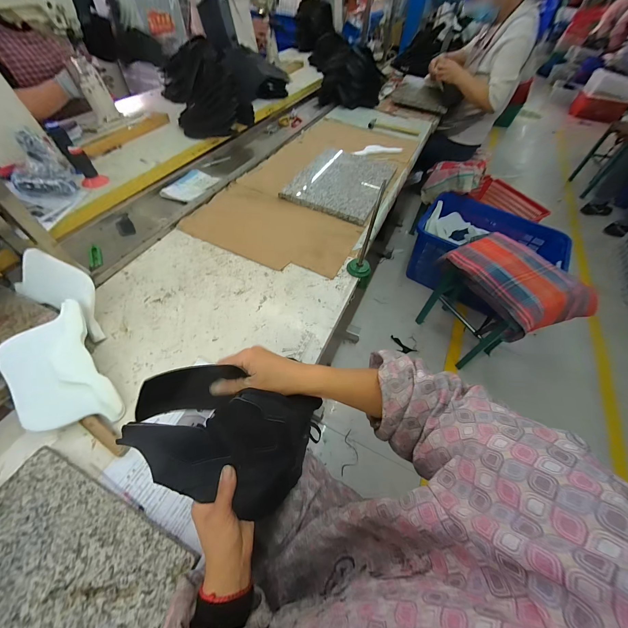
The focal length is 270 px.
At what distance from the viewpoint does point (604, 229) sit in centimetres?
185.2

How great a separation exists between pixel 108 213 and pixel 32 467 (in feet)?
2.133

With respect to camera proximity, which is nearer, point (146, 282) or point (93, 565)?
point (93, 565)

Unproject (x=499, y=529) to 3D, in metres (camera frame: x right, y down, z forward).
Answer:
(0.124, 0.144, 0.178)

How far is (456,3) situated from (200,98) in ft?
7.052

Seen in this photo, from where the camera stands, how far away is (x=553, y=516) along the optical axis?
0.564 ft

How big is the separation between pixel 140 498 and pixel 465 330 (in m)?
1.457

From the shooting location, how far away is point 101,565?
13.18 inches

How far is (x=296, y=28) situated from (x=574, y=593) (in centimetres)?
259.1

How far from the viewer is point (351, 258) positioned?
0.717 meters

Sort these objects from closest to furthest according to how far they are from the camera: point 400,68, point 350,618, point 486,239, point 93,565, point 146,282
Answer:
point 350,618 → point 93,565 → point 146,282 → point 486,239 → point 400,68

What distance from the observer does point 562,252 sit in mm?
1270

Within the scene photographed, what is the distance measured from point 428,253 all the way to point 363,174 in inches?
26.65

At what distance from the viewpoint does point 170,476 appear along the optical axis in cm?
31.9

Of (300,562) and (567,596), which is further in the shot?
(300,562)

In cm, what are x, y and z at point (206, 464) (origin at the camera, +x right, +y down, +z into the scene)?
(-13.0, 18.3, 32.3)

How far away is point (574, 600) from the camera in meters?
0.145

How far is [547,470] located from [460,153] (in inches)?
69.08

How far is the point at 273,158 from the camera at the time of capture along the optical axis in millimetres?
999

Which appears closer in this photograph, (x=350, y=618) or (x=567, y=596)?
(x=567, y=596)

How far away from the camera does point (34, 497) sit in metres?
0.370

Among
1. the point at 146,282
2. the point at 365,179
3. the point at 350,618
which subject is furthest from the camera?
the point at 365,179

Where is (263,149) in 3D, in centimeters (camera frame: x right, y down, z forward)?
(-19.9, -64.7, 104.7)
